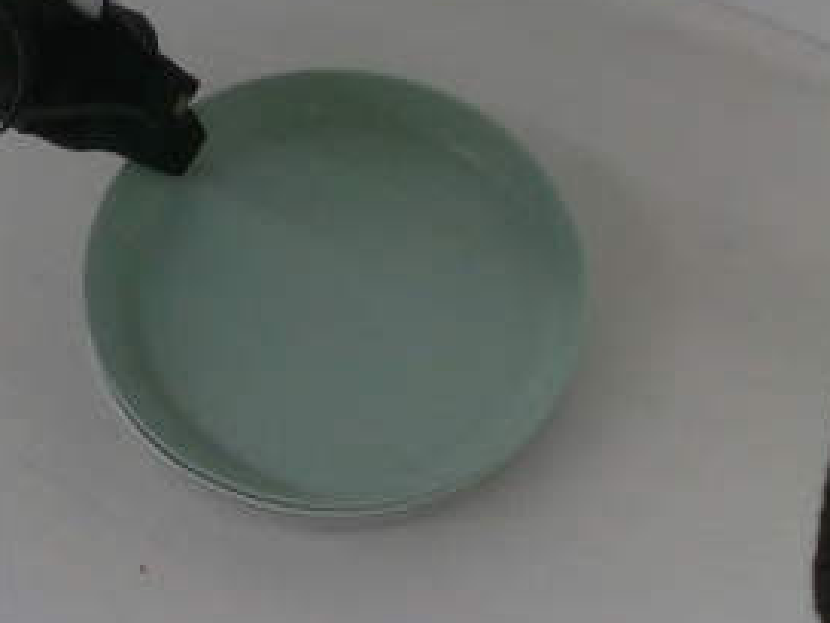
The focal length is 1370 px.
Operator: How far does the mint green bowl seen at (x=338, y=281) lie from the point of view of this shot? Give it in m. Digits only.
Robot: 0.549
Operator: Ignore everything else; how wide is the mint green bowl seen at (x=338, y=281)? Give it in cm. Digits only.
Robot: 19.2
